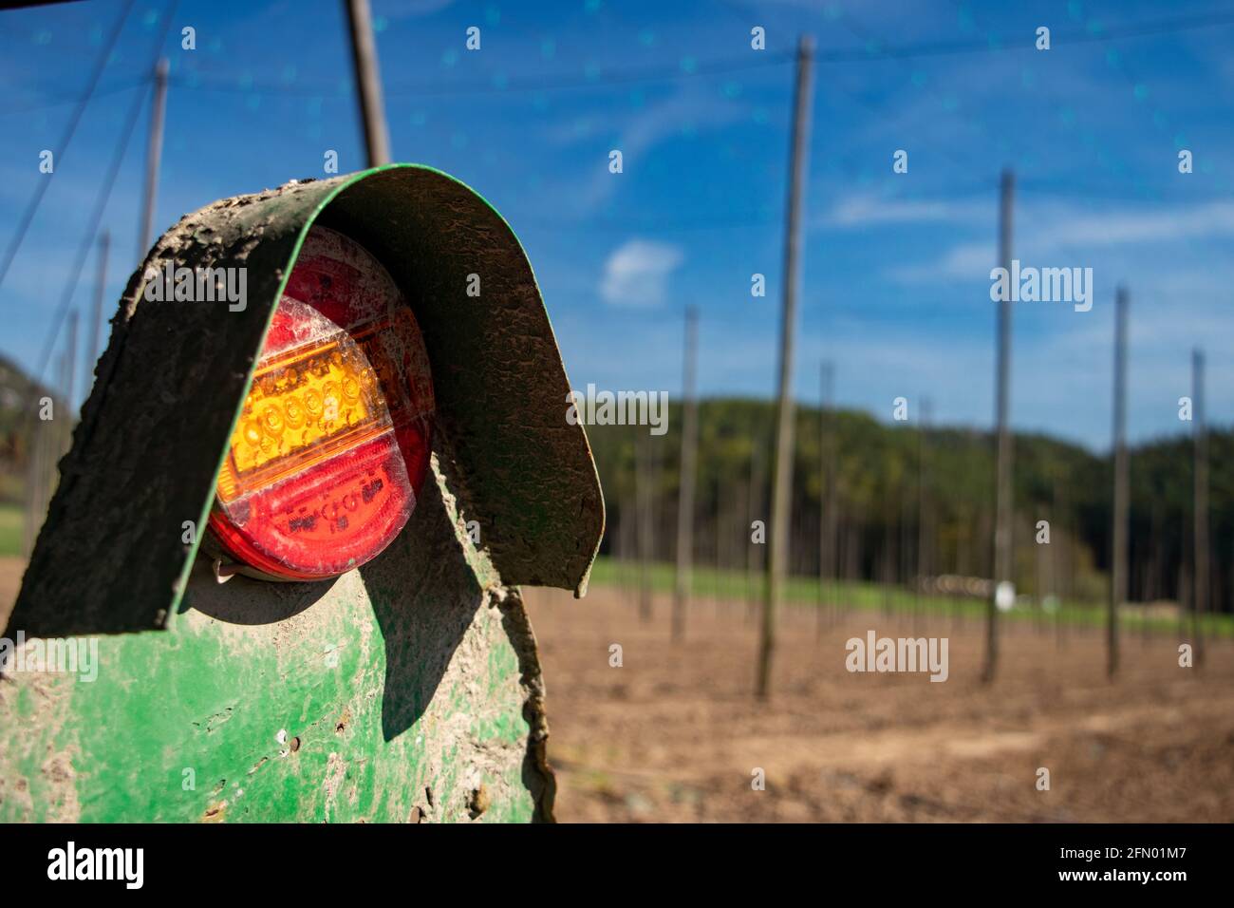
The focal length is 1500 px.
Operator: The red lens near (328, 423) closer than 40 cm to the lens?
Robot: nope
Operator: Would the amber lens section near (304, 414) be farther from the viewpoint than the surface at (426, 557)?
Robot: nope
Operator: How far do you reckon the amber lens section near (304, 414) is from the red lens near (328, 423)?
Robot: roughly 14 mm
